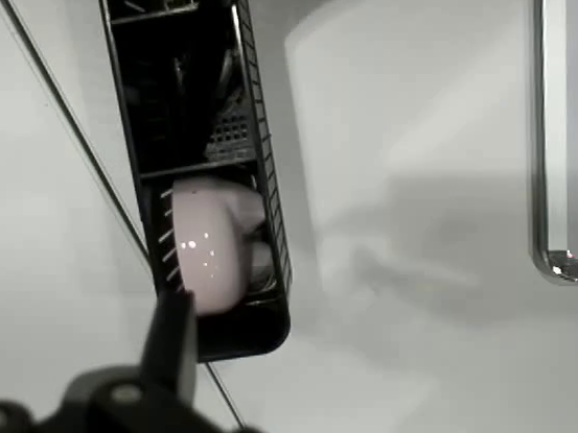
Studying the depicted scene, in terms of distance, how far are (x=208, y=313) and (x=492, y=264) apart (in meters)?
0.194

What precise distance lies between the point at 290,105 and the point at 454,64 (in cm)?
9.7

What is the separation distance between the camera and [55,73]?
0.464 metres

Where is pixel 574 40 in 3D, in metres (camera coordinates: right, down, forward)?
(0.159, -0.098, 0.439)

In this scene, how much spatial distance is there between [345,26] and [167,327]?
1.122ft

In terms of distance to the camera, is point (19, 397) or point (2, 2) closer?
point (2, 2)

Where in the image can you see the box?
(246,335)

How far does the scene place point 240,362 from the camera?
0.483m

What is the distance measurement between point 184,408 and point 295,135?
357 mm

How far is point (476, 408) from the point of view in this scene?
18.83 inches

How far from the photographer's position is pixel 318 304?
474mm

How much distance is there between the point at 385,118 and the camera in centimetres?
45.5

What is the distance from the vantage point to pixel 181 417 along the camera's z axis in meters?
0.109

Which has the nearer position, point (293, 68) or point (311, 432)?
point (293, 68)

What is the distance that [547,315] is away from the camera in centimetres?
46.7

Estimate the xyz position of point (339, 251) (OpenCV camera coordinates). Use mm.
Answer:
(30, 22, 468)

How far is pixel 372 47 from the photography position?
0.450 m
